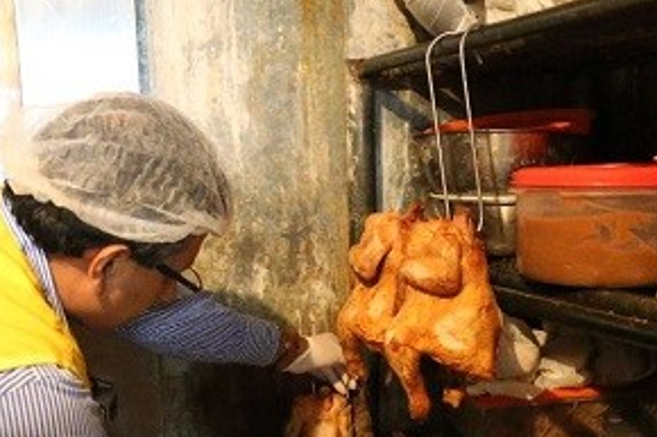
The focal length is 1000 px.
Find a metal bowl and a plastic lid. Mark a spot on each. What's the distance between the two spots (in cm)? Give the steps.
Metal bowl: at (490, 157), depth ≈ 167.2 cm
Plastic lid: at (590, 175), depth ≈ 142.9 cm
Gap across the image ≈ 10.6 cm
Depth gap = 167.2 − 142.9 = 24.3 cm
Distance = √(gap across the image² + depth gap²) = √(10.6² + 24.3²) = 26.5 cm
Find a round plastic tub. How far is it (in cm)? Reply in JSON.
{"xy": [592, 225], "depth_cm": 144.3}
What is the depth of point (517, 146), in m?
1.66
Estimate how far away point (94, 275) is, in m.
1.52
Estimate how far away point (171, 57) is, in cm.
194.6
